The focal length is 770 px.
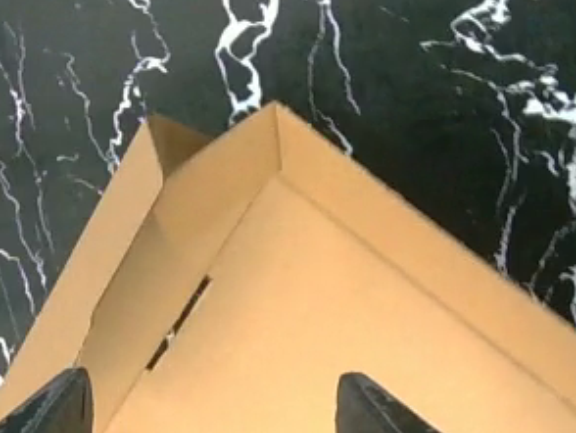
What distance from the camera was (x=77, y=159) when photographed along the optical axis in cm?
38.3

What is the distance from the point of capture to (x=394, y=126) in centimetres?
32.1

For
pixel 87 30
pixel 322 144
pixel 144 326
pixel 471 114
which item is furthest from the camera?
pixel 87 30

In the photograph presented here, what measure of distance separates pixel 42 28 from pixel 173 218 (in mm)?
153

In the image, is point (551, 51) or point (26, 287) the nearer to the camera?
point (551, 51)

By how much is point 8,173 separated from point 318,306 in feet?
0.60

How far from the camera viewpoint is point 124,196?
0.952 ft

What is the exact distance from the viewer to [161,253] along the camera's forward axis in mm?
311

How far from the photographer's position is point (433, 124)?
0.32 metres

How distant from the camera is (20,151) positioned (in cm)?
39.7

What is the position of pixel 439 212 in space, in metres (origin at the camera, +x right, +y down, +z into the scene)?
(0.060, -0.001, 0.316)

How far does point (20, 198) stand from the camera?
0.40 metres

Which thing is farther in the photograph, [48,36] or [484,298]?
[48,36]

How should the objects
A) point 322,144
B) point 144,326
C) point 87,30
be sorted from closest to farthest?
point 322,144
point 144,326
point 87,30

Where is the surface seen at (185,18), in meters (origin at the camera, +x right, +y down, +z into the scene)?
(-0.047, -0.089, 0.355)

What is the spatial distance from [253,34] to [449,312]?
14.5 cm

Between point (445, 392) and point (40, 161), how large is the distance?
0.757ft

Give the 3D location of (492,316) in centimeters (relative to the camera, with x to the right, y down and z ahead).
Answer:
(7.5, 3.8, 29.0)

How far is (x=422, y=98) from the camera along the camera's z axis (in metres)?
0.32

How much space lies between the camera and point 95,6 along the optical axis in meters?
0.37

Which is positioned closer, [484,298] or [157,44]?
[484,298]

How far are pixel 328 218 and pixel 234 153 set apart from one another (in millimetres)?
60

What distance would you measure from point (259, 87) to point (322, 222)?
65mm
